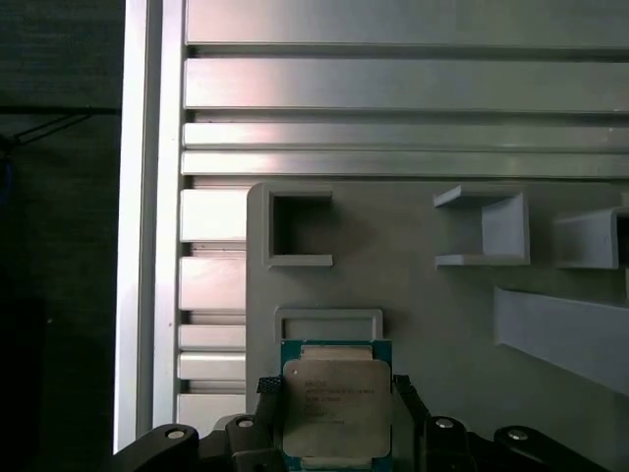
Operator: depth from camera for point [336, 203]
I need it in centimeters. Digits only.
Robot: 22.3
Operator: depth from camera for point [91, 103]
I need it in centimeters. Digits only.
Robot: 109.4
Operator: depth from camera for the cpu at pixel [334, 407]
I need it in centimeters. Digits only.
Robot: 15.1
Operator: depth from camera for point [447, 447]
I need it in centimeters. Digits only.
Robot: 9.9
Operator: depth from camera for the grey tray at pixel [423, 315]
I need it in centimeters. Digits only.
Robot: 21.9
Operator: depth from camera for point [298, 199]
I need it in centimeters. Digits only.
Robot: 19.9
